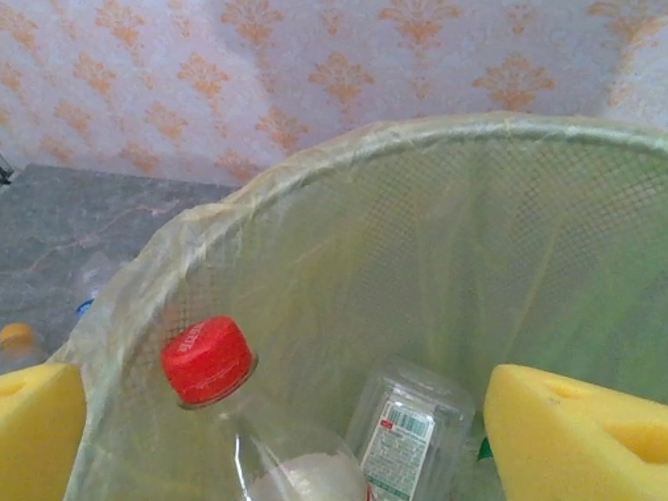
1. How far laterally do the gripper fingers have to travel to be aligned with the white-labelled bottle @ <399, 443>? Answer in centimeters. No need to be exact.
6 cm to the right
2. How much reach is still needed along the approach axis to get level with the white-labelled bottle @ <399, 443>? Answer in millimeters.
Approximately 111 mm
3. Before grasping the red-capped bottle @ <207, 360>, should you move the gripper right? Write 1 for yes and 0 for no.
0
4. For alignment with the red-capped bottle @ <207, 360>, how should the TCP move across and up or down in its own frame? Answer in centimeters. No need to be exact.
3 cm to the left, then 5 cm down
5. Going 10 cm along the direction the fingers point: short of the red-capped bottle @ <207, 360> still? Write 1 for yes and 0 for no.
0
